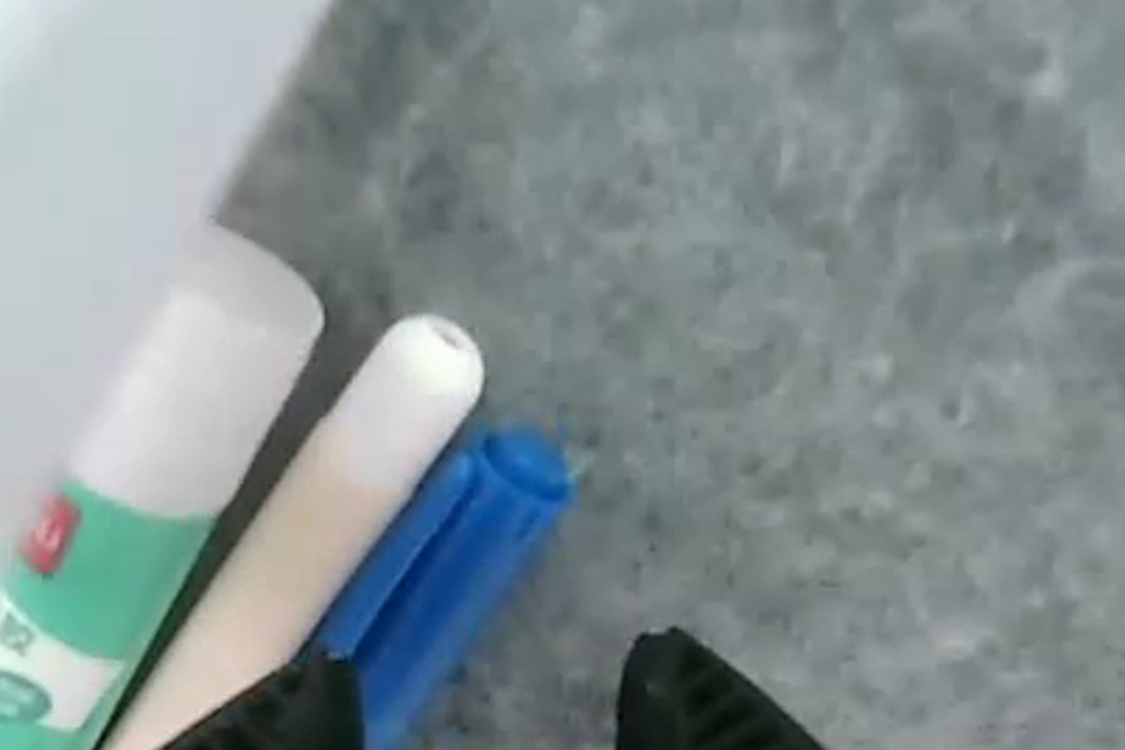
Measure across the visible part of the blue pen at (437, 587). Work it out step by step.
Real span ≈ 1.4 cm
Edge pixels: (379, 545), (483, 621)
Span in the image = √((483 - 379)² + (621 - 545)²) = 129 px
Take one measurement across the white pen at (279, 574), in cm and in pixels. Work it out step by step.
Real span ≈ 1.2 cm
Edge pixels: (238, 545), (326, 608)
Span in the image = √((326 - 238)² + (608 - 545)²) = 108 px
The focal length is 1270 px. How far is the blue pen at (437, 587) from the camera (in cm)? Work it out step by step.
Depth = focal length · real span / span in the image = 1270 · 1.4 / 129 = 13.8 cm
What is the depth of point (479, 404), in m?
0.13
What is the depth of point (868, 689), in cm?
14.0
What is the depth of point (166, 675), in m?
0.14
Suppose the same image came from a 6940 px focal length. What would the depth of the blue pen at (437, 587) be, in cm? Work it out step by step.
Depth = focal length · real span / span in the image = 6940 · 1.4 / 129 = 75.3 cm
